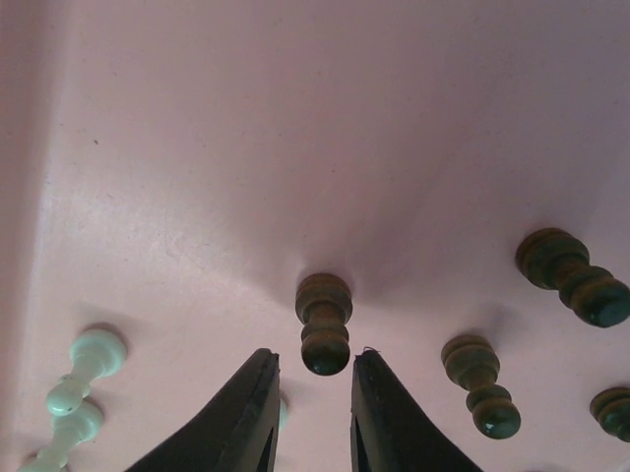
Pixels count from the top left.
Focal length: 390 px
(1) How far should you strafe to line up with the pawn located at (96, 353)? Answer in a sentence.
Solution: The lateral move that lines the hand up with the pawn located at (96, 353) is 66mm to the left.
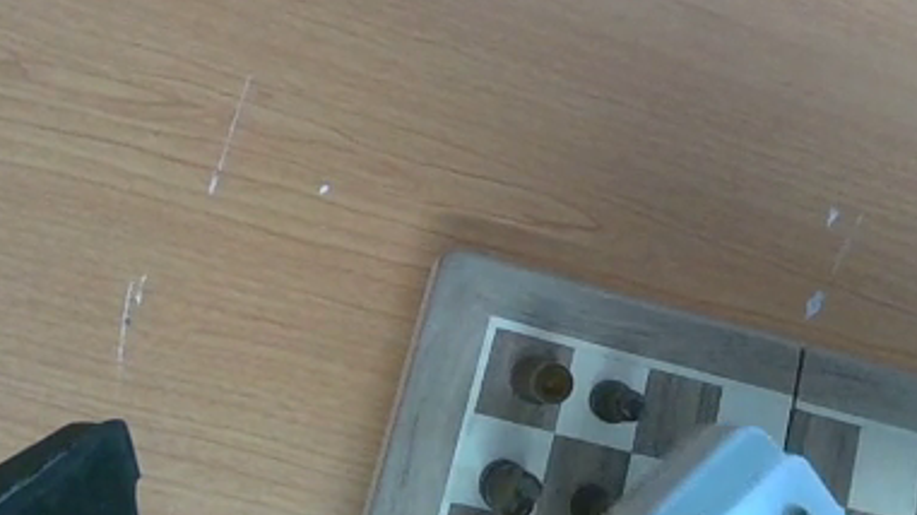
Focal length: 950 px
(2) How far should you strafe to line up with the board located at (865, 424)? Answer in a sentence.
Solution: The lateral move that lines the hand up with the board located at (865, 424) is 128mm to the right.
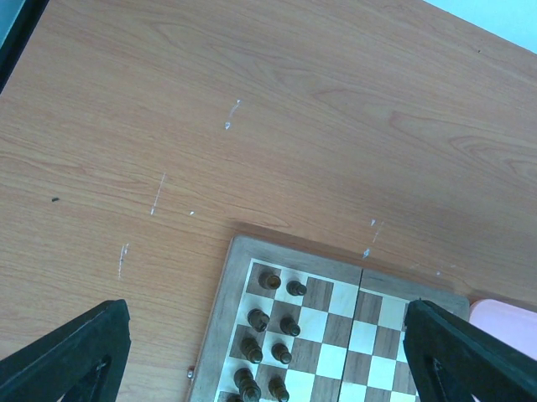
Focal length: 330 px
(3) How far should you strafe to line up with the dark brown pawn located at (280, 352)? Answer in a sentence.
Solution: The lateral move that lines the hand up with the dark brown pawn located at (280, 352) is 13mm to the right.
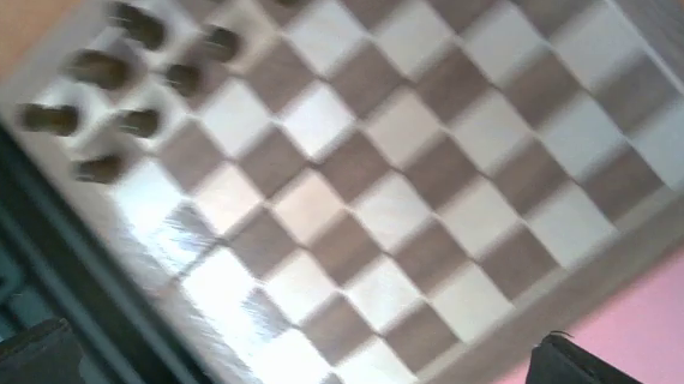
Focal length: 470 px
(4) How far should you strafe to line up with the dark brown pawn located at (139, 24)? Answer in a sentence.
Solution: The lateral move that lines the hand up with the dark brown pawn located at (139, 24) is 75mm to the left.
